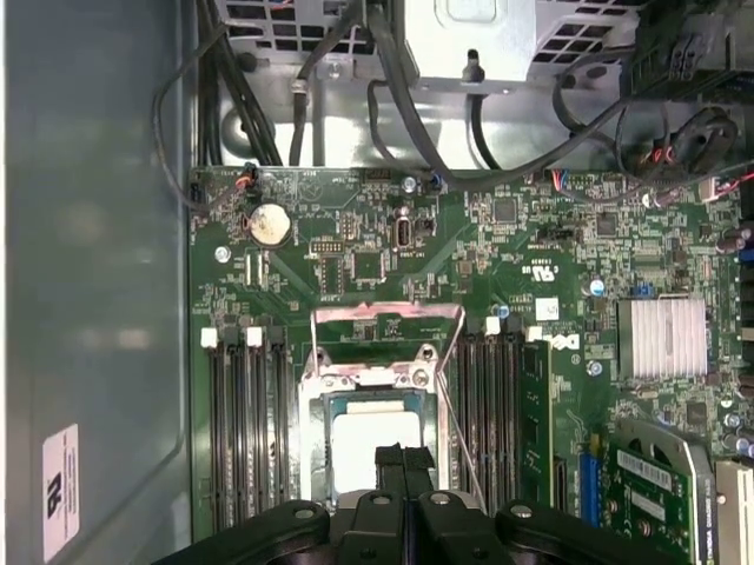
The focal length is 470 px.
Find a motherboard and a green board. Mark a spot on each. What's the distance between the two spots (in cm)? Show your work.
Motherboard: pixel (375, 308), depth ≈ 24.0 cm
Green board: pixel (514, 246), depth ≈ 25.1 cm
Gap across the image ≈ 8.2 cm
Depth gap = 25.1 - 24.0 = 1.1 cm
Distance = √(gap across the image² + depth gap²) = √(8.2² + 1.1²) = 8.3 cm
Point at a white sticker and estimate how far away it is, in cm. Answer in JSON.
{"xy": [634, 465], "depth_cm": 21.3}
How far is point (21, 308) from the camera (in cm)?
10.4
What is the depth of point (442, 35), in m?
0.163
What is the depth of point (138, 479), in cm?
17.1
